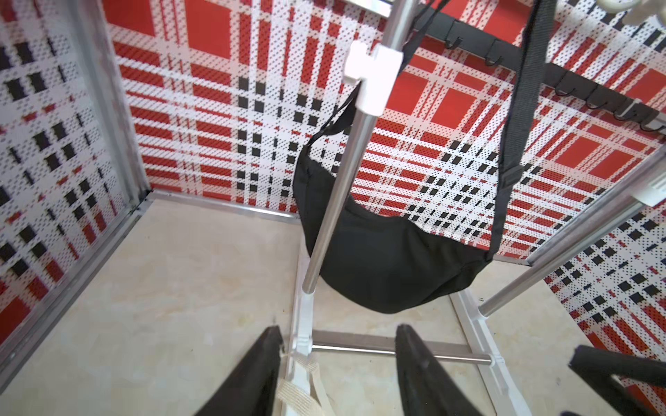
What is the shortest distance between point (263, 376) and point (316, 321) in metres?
0.395

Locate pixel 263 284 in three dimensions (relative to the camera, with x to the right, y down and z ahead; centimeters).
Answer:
(-14.3, 14.5, 46.0)

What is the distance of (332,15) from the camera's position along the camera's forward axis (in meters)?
0.380

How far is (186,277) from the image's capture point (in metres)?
0.426

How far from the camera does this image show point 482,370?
0.458m

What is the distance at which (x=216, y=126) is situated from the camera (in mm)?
487

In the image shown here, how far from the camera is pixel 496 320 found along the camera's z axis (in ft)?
1.871

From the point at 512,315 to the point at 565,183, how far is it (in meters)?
0.370

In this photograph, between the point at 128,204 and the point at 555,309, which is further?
the point at 555,309

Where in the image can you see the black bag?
(389, 251)

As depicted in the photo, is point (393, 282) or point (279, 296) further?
point (279, 296)

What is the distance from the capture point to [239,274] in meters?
0.461

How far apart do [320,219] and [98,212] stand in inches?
18.16

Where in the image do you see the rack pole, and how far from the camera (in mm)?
[334,202], 290 mm

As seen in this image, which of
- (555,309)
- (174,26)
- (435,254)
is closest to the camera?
(435,254)

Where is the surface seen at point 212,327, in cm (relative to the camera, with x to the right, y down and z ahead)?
(-20.3, 18.7, 38.3)

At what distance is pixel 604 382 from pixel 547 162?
2.126 ft

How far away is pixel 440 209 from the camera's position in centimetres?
70.1

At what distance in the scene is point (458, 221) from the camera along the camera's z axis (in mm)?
736
